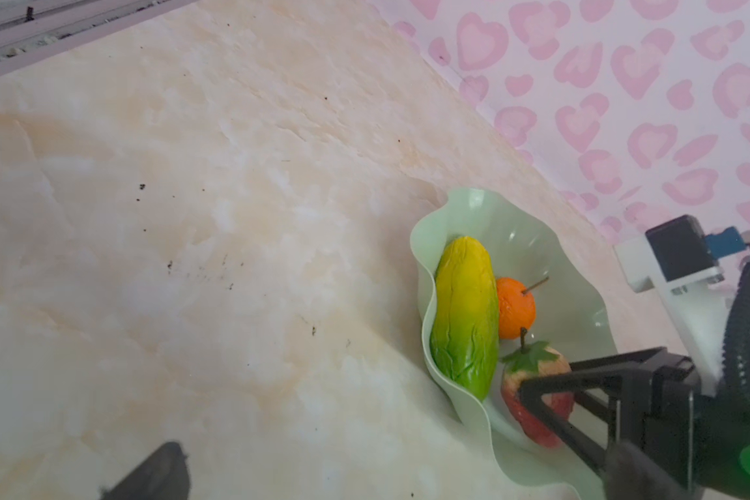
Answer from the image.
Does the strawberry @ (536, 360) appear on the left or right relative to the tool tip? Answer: right
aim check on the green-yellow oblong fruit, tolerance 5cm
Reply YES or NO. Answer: NO
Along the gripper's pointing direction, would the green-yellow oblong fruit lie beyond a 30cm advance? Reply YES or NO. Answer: NO
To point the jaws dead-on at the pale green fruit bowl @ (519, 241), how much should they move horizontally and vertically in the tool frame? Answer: right by 12cm, then down by 12cm
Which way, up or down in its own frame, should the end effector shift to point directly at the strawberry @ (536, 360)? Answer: down
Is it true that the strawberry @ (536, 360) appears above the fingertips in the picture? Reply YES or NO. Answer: YES
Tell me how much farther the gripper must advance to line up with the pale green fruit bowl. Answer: about 30cm
